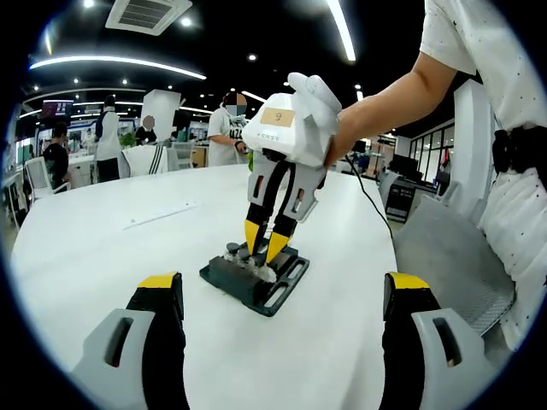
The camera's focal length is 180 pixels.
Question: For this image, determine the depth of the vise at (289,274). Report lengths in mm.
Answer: 289 mm

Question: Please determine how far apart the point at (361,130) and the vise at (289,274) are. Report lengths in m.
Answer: 0.25 m

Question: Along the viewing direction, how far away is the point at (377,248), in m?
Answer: 0.40 m

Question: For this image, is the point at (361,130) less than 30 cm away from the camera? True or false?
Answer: true

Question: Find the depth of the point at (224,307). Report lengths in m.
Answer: 0.20 m

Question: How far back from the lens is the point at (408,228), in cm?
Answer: 40 cm

